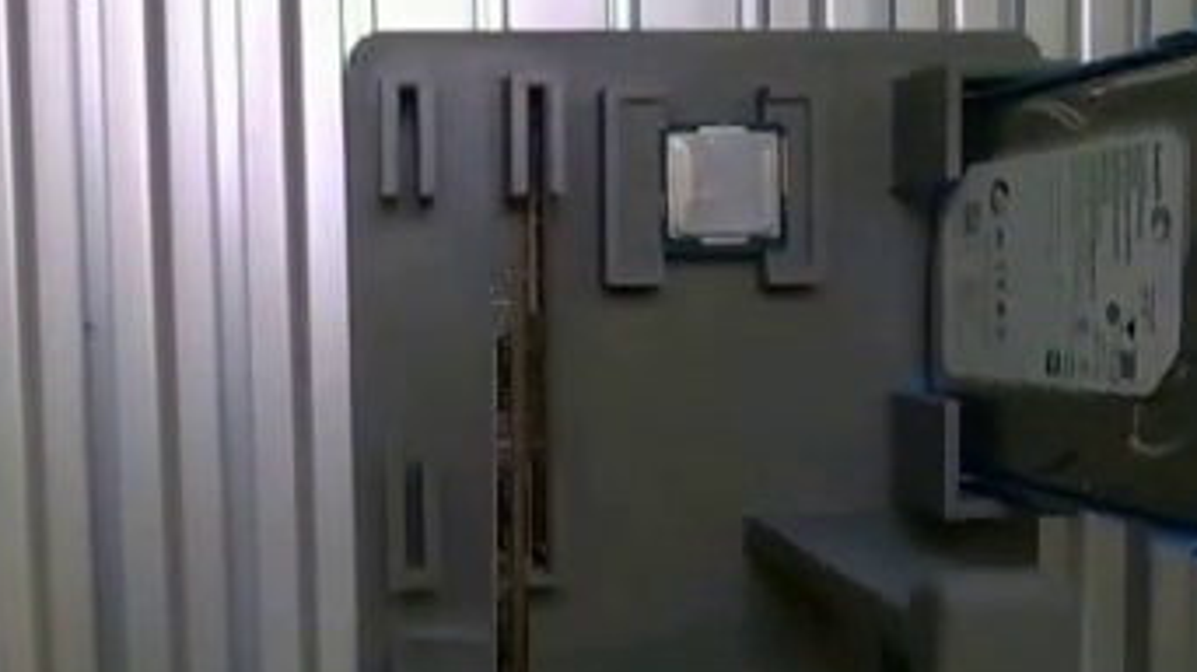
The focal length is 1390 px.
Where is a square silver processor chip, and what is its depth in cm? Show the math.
Pixel: (722, 173)
Opposite edges: (666, 187), (785, 187)
Size in pixels = 785 − 666 = 119 px
Physical size ≈ 3.4 cm
Distance from the camera = focal length × physical size / size in pixels = 1390 × 3.4 / 119 = 39.7 cm
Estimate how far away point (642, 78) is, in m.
0.40
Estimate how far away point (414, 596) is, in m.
0.41
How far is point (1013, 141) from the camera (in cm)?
35.5
